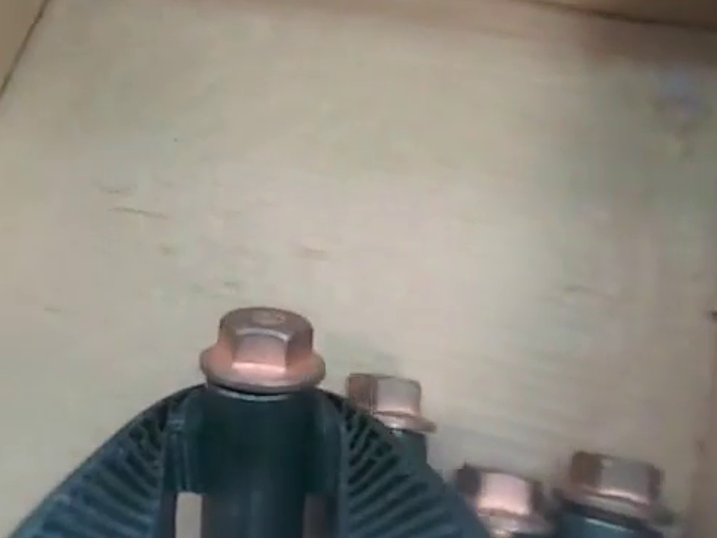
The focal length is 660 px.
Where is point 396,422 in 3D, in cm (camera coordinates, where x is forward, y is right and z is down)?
(13.6, 0.8, 3.2)

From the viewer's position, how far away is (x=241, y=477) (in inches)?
4.40

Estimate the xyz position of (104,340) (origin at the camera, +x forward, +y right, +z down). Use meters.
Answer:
(0.165, -0.064, 0.018)

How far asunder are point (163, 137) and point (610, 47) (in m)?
0.12

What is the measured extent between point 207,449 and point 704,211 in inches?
4.93

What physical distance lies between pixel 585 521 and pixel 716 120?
0.335ft

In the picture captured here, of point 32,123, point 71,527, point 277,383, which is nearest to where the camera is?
point 71,527

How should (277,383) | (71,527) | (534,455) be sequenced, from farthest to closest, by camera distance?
(534,455) > (277,383) > (71,527)

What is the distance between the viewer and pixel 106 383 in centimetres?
16.2

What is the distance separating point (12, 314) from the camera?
16.9cm

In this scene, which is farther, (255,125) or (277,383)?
(255,125)

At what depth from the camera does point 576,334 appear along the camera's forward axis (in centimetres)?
15.4

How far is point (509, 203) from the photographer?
0.540ft

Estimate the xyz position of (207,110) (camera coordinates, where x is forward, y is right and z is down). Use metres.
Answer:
(0.180, -0.041, -0.043)

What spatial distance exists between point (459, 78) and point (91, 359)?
0.12 meters

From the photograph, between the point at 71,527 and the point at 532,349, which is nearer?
the point at 71,527

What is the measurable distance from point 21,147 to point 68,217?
0.03m

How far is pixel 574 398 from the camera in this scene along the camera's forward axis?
15.0cm

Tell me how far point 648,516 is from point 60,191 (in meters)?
0.16

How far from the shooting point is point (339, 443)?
0.354ft

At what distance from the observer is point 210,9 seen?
0.19 metres

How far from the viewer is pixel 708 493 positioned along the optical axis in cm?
14.0

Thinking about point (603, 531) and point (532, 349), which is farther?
point (532, 349)
